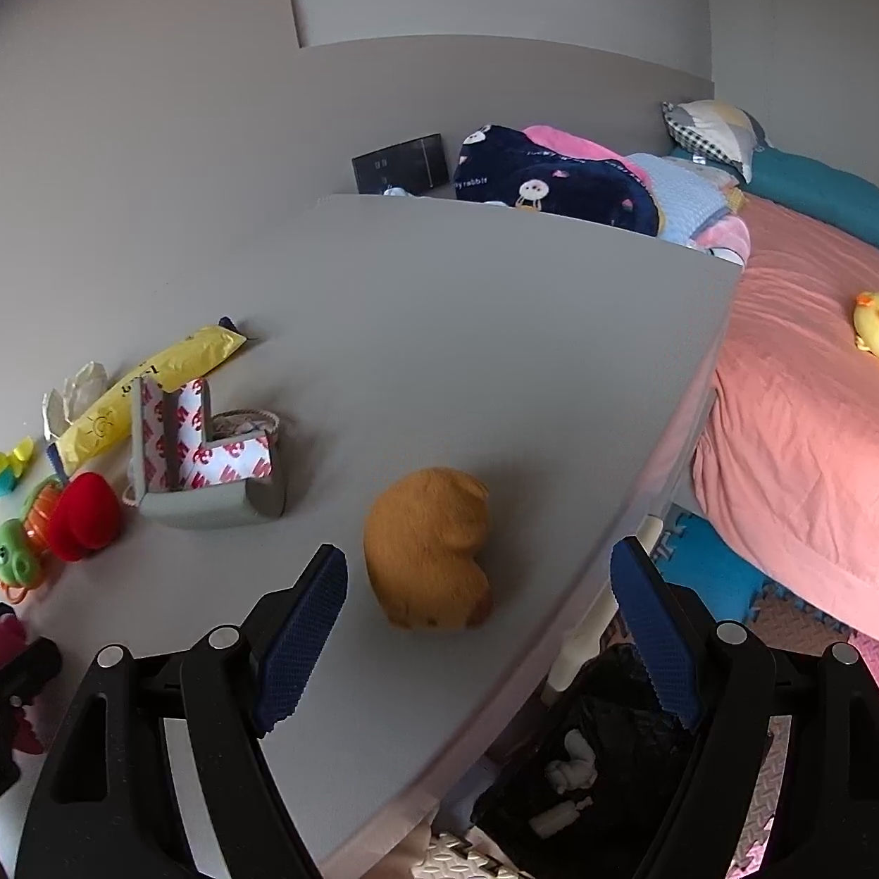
(1) Width of the brown plush toy please. Use m.
Solution: 0.03 m
